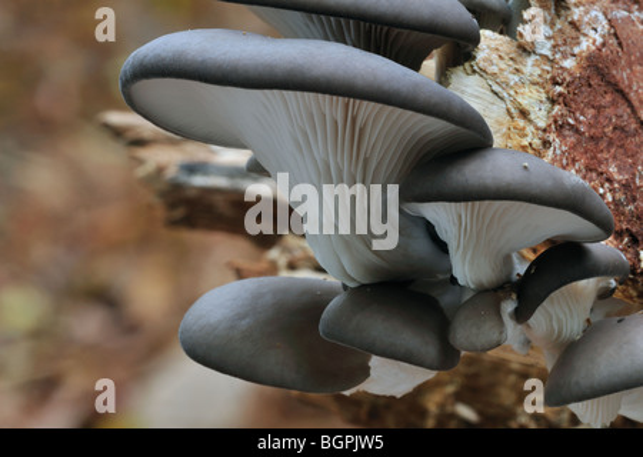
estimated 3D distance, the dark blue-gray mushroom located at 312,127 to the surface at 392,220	37mm.
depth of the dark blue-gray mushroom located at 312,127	229mm.
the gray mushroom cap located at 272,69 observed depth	200mm.
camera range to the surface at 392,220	248mm.
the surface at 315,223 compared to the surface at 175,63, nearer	The surface at 175,63.
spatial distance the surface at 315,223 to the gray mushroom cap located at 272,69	63mm.
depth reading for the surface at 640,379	224mm.
